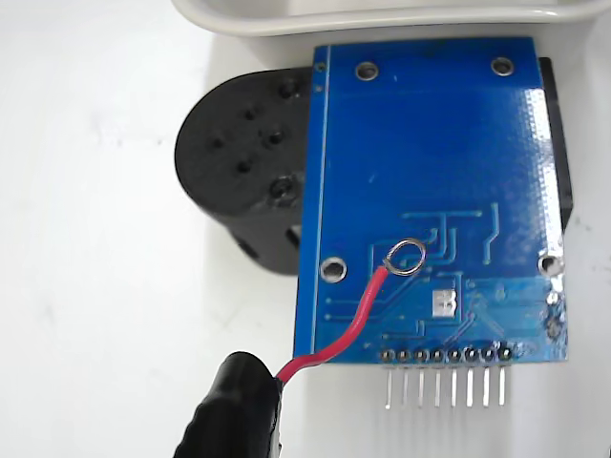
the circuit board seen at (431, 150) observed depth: 219 mm
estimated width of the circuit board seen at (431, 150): 85 mm
